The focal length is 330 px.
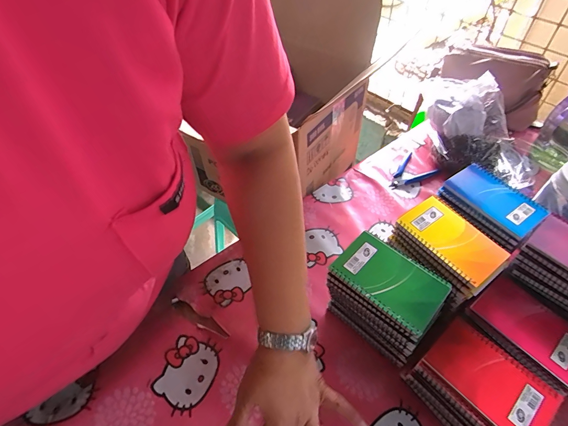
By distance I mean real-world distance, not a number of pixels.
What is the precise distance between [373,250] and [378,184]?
0.898ft

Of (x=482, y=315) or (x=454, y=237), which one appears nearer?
(x=482, y=315)

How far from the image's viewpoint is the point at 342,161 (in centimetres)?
75.5

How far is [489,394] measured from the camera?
362 mm

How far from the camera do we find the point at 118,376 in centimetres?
44.7

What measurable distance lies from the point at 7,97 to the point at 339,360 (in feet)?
1.443

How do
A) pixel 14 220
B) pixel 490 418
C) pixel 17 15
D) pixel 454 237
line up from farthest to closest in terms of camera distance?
pixel 454 237, pixel 490 418, pixel 14 220, pixel 17 15

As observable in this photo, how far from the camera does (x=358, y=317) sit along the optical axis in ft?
1.462

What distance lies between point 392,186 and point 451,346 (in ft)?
1.167

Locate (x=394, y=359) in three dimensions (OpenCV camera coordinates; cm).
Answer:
(15.0, 19.6, 43.6)

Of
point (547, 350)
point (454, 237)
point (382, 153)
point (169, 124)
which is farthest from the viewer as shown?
point (382, 153)

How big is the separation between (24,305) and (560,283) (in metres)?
0.543

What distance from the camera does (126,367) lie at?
453mm

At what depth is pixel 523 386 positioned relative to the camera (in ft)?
1.181

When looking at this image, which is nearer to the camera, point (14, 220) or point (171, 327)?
point (14, 220)

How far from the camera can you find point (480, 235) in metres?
0.449

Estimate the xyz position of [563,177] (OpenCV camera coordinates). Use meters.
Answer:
(0.420, -0.054, 0.469)

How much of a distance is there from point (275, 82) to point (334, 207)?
396mm

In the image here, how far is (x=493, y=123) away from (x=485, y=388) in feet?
1.609

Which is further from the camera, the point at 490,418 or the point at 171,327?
the point at 171,327

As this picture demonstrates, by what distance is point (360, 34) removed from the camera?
655 mm

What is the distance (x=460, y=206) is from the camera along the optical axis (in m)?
0.481

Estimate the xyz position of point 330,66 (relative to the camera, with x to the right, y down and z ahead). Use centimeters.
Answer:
(10.9, -33.4, 75.5)
